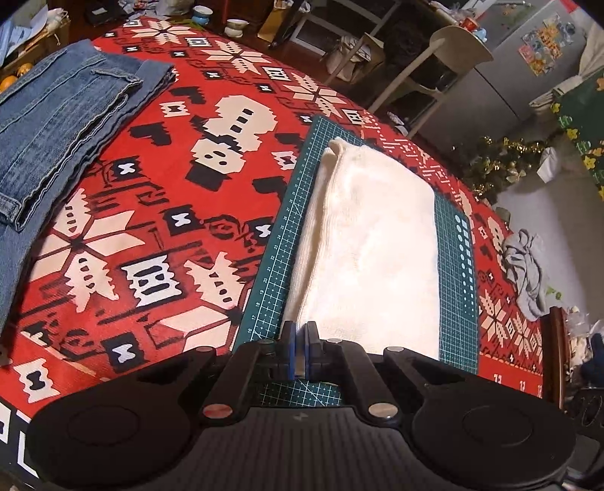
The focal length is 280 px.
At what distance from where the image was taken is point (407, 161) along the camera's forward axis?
1.273 ft

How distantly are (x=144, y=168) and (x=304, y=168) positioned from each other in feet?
0.503

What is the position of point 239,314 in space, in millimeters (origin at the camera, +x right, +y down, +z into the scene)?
(-43, 35, 193)

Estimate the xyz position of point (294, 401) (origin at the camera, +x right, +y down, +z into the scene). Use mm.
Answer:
(-5, 97, 182)

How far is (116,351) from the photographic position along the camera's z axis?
14.4 cm

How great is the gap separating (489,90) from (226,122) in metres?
1.687

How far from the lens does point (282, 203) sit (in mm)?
243

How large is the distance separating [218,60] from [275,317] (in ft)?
1.080

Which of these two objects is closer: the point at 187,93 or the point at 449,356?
the point at 187,93

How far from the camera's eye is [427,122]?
1457mm

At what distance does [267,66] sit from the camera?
1.065 feet

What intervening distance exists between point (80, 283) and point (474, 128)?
6.404 ft

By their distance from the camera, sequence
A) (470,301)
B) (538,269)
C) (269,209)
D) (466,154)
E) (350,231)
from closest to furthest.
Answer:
(350,231) → (269,209) → (470,301) → (538,269) → (466,154)

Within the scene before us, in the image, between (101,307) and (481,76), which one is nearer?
(101,307)

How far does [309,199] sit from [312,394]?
6.70 inches

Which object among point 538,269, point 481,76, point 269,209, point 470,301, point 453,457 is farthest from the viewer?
point 481,76

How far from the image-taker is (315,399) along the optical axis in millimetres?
189

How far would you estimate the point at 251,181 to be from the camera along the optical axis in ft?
0.785

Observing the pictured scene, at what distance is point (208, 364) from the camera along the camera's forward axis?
0.086 meters

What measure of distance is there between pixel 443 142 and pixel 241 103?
1726 millimetres

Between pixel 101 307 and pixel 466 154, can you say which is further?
pixel 466 154

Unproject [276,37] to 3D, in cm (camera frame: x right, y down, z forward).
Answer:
(-13.6, -128.1, 120.2)

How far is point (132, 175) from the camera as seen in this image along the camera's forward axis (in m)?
0.188
